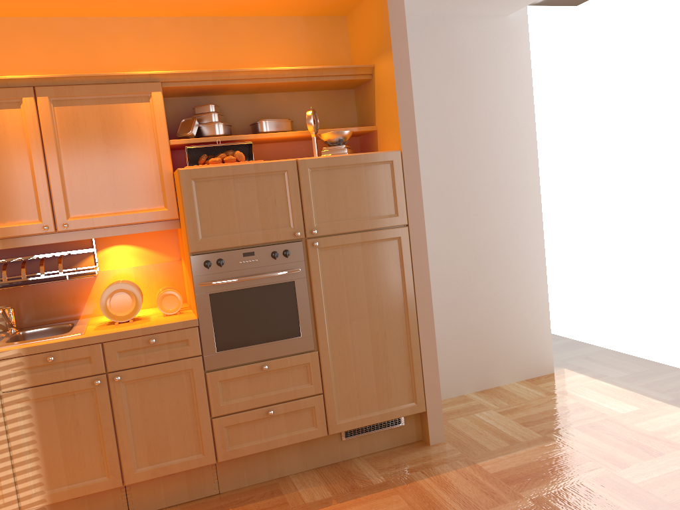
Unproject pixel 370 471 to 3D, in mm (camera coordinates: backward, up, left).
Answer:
(-3163, -1165, -162)

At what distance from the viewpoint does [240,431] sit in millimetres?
3036

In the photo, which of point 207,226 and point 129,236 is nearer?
point 207,226

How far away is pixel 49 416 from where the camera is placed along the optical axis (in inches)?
107

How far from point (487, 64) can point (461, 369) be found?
2132 mm

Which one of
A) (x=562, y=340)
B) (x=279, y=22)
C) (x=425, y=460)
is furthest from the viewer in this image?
(x=562, y=340)

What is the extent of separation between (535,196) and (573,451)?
6.09 ft

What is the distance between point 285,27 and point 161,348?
2.05 meters

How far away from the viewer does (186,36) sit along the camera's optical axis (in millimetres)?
3397

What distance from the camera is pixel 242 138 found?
128 inches

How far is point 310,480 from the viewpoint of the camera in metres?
3.14

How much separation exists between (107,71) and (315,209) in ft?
4.61

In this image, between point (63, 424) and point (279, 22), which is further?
point (279, 22)

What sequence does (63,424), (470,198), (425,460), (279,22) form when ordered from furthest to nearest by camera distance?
(470,198)
(279,22)
(425,460)
(63,424)

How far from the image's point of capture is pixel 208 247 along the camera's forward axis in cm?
292

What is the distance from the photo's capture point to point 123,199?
3.03 m

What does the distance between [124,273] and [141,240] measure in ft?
0.68

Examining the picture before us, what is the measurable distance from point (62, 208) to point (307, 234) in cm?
123

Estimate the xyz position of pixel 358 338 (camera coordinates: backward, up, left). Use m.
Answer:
(-3.22, -0.46, -0.10)

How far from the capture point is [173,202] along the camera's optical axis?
10.2 feet

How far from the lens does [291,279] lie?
3.07m

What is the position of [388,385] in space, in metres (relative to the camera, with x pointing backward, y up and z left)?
(-3.30, -0.73, -0.27)

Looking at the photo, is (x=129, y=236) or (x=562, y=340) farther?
(x=562, y=340)
